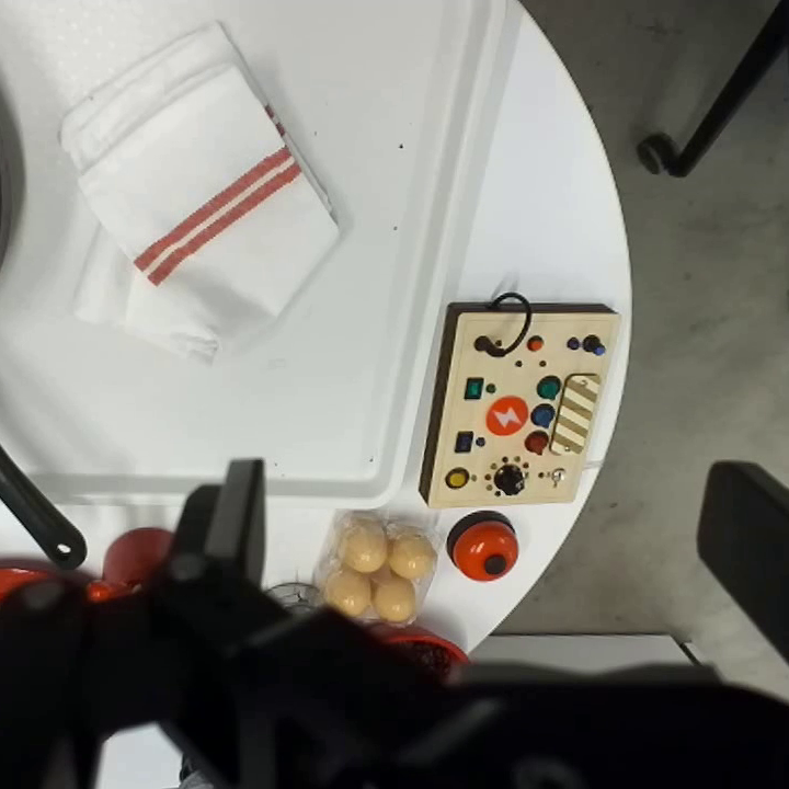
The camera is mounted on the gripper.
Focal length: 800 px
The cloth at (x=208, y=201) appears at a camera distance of 58 cm.
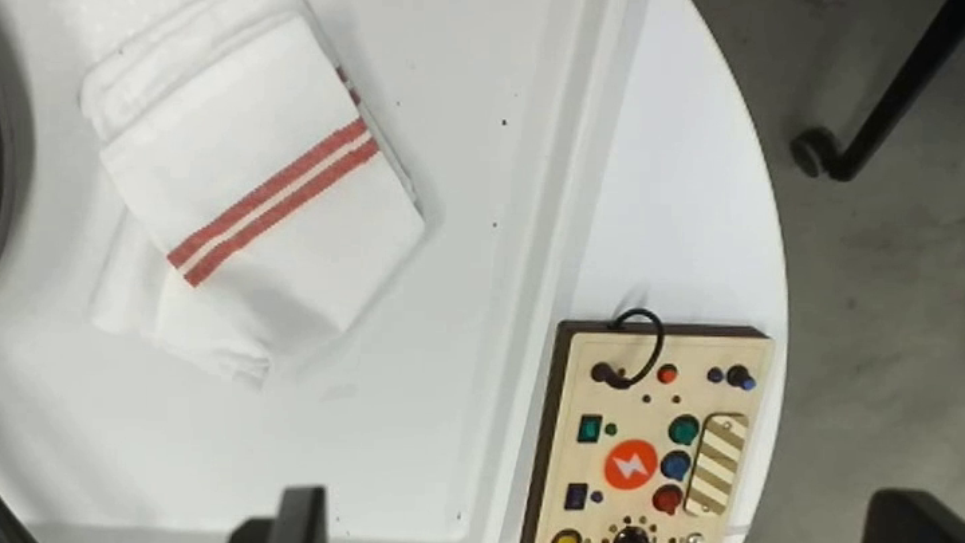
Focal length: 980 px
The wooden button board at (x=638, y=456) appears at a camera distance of 70 cm.
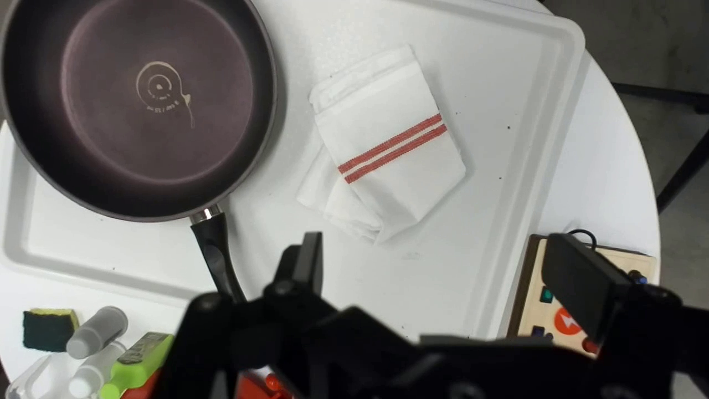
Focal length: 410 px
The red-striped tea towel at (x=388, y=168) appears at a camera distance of 49 cm.
